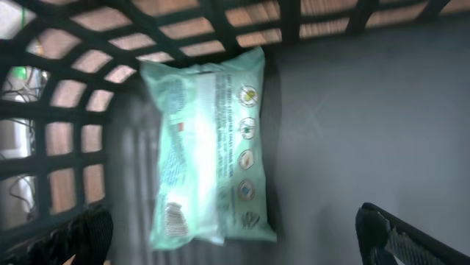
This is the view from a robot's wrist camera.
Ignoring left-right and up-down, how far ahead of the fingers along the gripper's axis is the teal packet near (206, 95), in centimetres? Roughly 6.5 centimetres
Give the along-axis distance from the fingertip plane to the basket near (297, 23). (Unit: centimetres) Roughly 6.9 centimetres
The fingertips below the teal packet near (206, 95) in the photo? Yes
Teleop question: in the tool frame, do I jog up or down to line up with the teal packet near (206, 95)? Up
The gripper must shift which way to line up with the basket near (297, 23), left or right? Right
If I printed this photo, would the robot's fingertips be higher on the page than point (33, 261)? Yes
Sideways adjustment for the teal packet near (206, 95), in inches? Left: 0.6 inches
